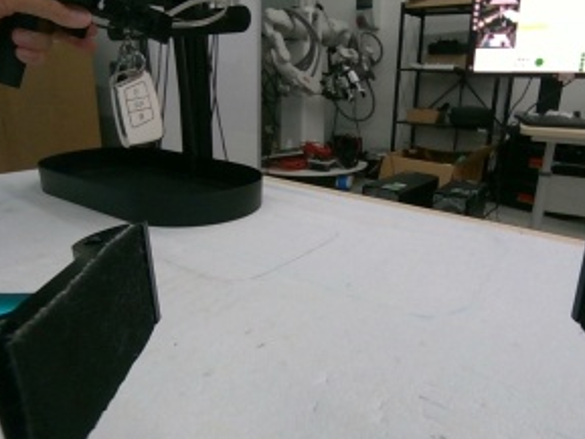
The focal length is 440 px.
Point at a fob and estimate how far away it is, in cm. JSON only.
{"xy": [134, 92], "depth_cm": 37.9}
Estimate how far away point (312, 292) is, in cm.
29.0
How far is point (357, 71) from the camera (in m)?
3.383
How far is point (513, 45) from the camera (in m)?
1.582
